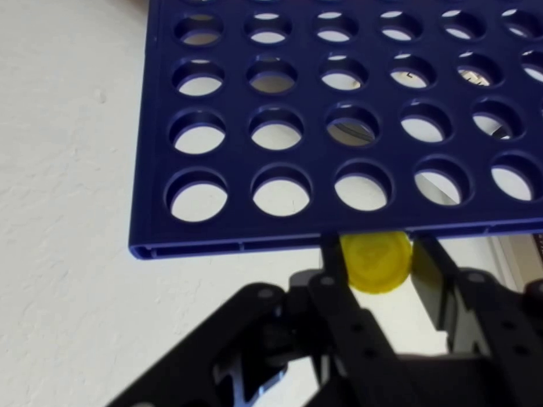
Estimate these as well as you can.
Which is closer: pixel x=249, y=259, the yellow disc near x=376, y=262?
the yellow disc near x=376, y=262
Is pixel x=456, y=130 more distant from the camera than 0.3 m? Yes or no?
no
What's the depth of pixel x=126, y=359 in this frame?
0.256 m
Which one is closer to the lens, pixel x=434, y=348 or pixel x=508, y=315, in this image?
pixel x=508, y=315
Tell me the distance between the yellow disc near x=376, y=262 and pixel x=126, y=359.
0.173 m
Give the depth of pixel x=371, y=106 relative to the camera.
0.187 m
